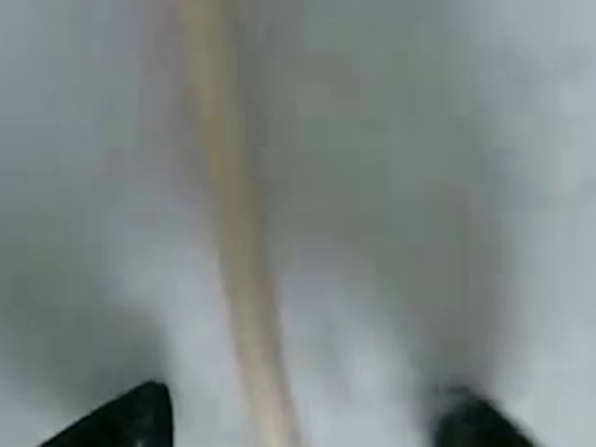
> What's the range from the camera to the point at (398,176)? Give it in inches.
4.4 in.
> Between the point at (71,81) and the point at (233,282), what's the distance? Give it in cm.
That's roughly 3.1 cm.
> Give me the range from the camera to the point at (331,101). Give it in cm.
Looks like 10.9 cm.
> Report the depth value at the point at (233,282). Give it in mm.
It's roughly 113 mm from the lens.
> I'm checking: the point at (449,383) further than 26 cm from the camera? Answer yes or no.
No
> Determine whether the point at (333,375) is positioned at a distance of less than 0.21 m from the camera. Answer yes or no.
Yes
